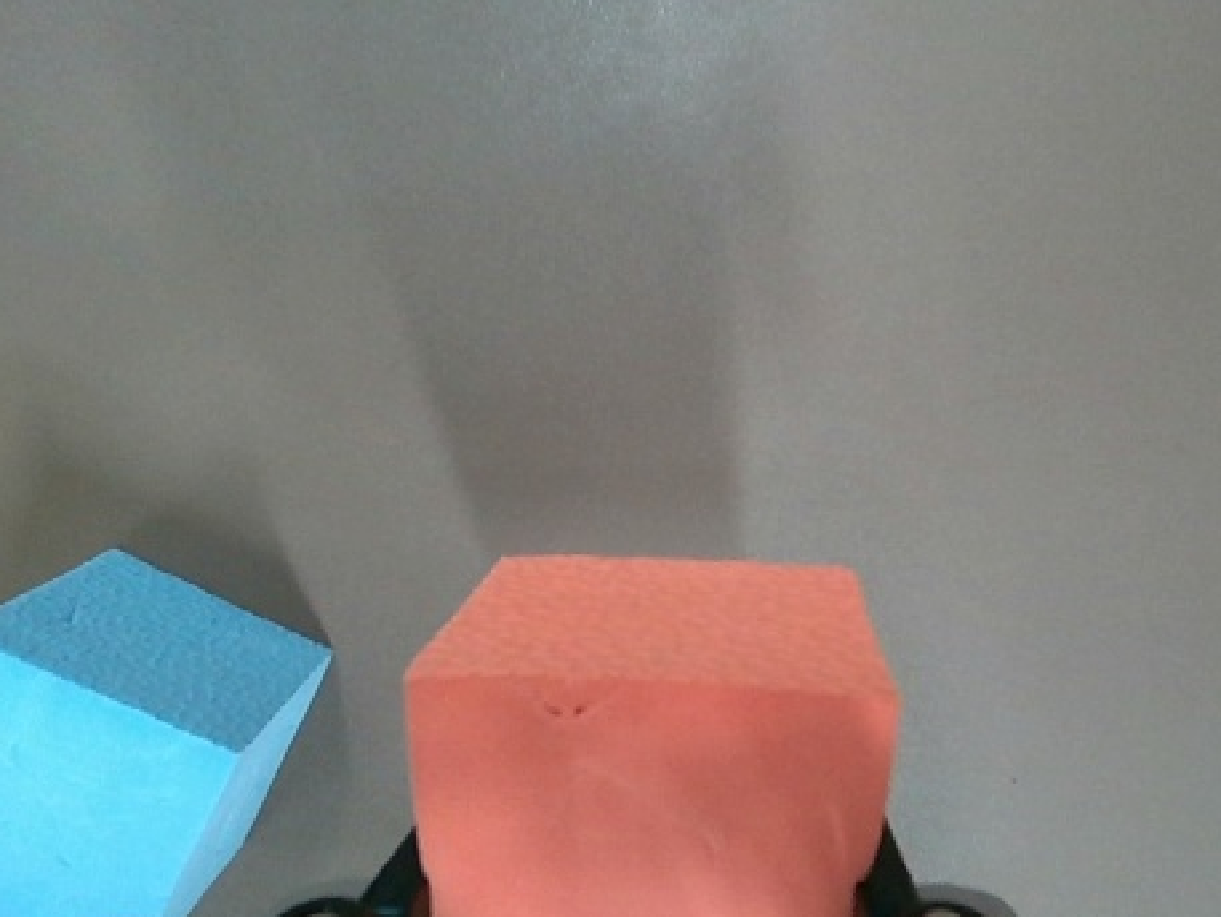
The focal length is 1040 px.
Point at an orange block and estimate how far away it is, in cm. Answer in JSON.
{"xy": [651, 739], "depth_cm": 12.3}
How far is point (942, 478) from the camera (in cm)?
26.1
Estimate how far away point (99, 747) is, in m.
0.203
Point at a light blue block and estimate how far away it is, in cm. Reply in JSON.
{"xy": [107, 721], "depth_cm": 20.2}
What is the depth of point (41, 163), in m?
0.237
